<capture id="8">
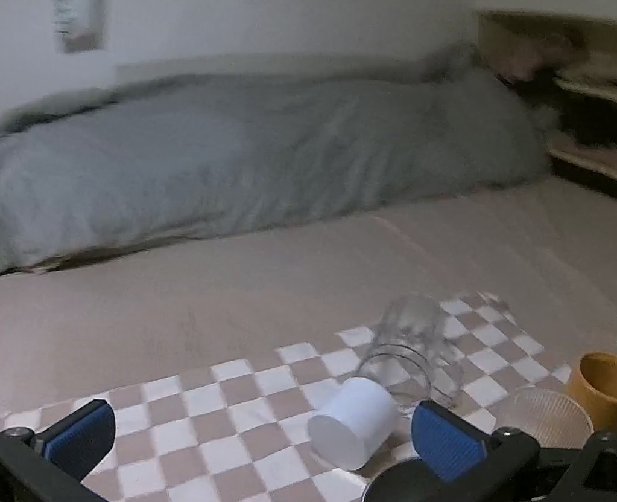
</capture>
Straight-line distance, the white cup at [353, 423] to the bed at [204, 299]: 50cm.
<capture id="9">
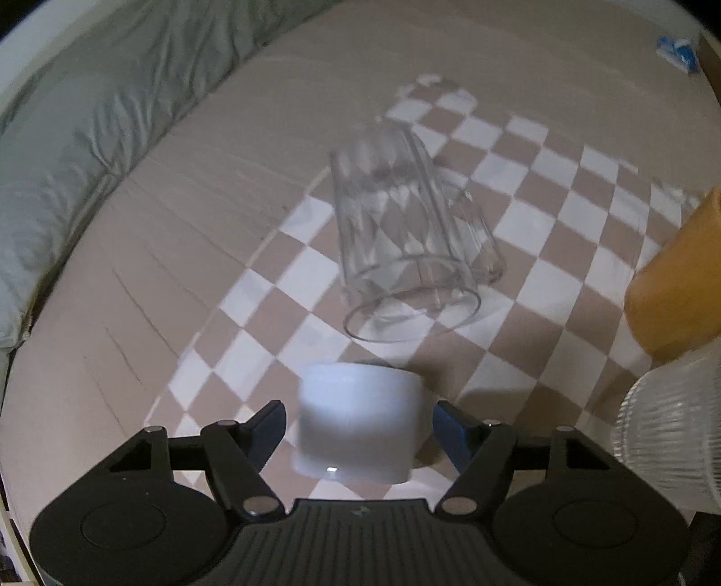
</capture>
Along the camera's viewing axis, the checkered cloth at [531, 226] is 22cm out.
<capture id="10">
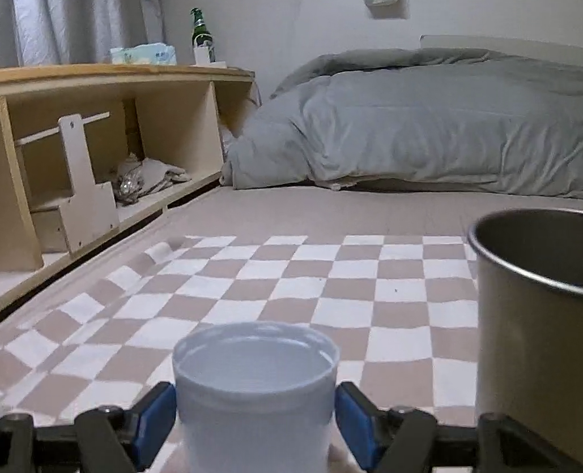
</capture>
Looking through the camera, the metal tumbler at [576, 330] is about 9cm away.
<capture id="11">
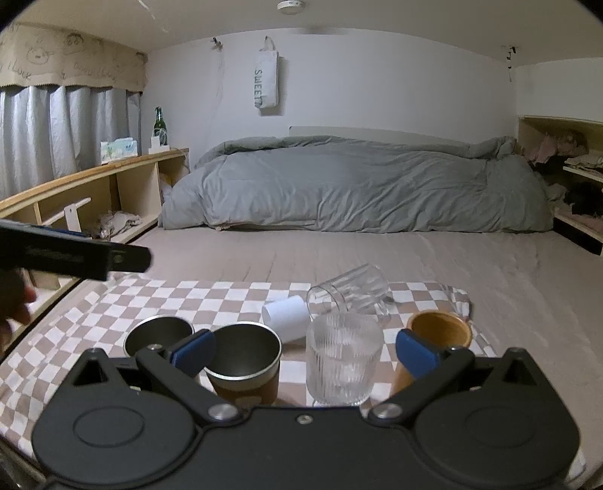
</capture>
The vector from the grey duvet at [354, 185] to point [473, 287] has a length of 64cm.
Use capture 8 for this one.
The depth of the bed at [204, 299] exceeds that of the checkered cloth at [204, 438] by 40cm.
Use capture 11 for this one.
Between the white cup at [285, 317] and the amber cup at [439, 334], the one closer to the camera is the amber cup.
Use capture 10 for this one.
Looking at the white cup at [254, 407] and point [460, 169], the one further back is point [460, 169].
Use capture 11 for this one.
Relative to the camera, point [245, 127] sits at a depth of 133cm.
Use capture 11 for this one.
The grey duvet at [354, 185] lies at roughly 112cm from the camera.
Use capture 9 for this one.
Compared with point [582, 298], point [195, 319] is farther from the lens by 16cm.
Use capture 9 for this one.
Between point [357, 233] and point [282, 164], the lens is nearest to point [357, 233].
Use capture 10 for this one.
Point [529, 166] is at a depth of 88cm.
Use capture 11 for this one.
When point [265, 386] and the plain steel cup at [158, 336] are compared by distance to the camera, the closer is point [265, 386].
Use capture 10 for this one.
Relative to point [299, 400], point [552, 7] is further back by 95cm.
